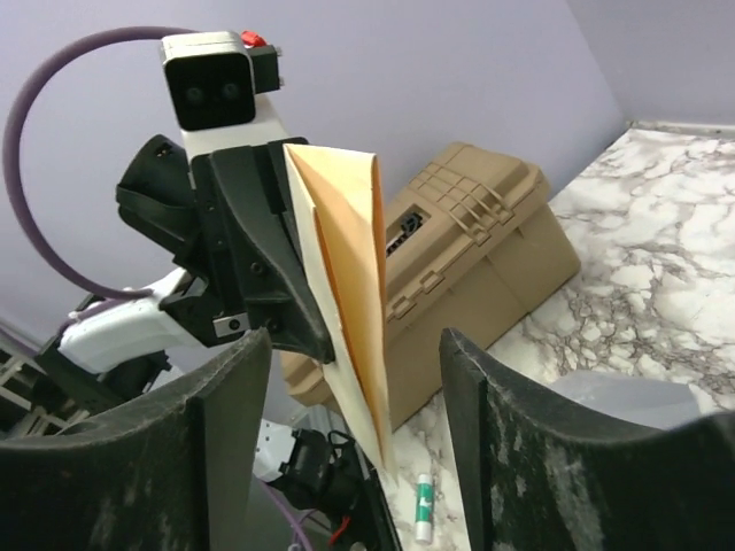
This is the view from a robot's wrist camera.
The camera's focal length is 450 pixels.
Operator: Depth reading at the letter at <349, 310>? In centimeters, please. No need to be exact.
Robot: ~15 centimetres
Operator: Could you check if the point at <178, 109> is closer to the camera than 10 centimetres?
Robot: nope
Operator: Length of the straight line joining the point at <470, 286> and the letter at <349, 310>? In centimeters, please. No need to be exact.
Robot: ~49 centimetres
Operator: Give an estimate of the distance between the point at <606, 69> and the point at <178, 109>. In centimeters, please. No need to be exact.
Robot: ~83 centimetres
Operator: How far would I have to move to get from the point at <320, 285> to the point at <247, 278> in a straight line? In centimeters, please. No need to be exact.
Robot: ~8 centimetres
